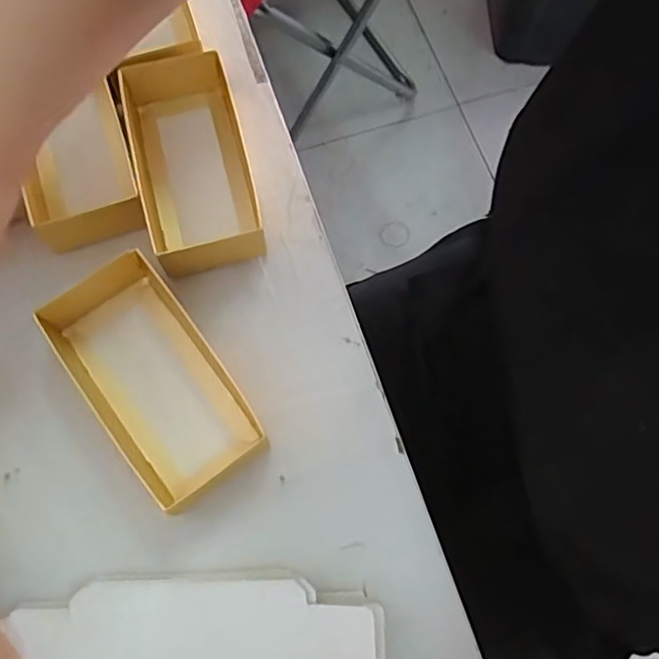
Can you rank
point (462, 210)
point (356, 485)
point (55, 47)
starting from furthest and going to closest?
1. point (462, 210)
2. point (356, 485)
3. point (55, 47)

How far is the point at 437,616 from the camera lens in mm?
278

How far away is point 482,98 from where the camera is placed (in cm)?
124.4

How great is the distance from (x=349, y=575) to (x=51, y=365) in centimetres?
18.1

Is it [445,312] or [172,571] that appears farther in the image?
[445,312]

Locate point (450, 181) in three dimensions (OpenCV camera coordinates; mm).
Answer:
(230, -281, 1178)

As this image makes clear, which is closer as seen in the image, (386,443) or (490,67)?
(386,443)

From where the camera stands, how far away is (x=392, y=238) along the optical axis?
1155 millimetres

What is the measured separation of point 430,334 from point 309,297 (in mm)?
187

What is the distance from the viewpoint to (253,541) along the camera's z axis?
29.2 cm

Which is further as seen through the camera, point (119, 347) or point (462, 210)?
point (462, 210)

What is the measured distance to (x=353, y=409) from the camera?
0.315 metres

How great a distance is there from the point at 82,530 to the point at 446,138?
107.8cm

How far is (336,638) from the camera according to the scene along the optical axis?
259 millimetres

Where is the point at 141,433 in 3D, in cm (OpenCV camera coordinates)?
(-9.4, 5.2, 31.1)

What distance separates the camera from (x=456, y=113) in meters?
1.214

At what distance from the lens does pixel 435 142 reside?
1.206m

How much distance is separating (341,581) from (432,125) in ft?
3.558

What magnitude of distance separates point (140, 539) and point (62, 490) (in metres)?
0.046

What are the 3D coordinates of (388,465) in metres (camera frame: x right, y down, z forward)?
(0.029, 0.067, 0.307)

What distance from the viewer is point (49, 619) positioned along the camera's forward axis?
261mm

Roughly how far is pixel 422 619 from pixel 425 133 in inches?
42.59

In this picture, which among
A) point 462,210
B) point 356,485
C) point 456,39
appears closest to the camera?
point 356,485
